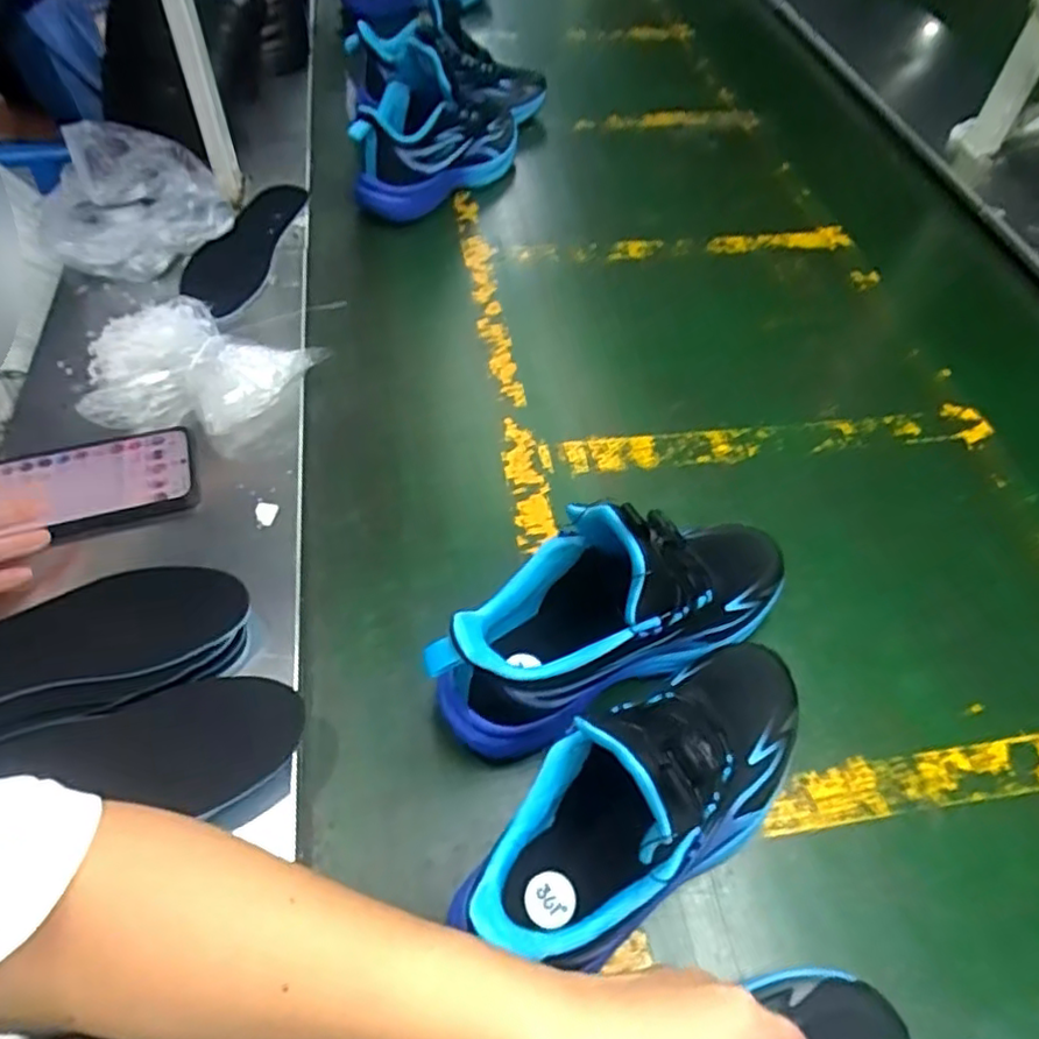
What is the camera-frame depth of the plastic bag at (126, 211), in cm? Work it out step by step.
Opposite edges: (41, 211), (235, 212)
Actual size across the view ≈ 18.9 cm
Apparent size = √((235 − 41)² + (212 − 211)²) = 194 px
Focal length ≈ 720 px
Distance from the camera = focal length × actual size / apparent size = 720 × 18.9 / 194 = 70.1 cm
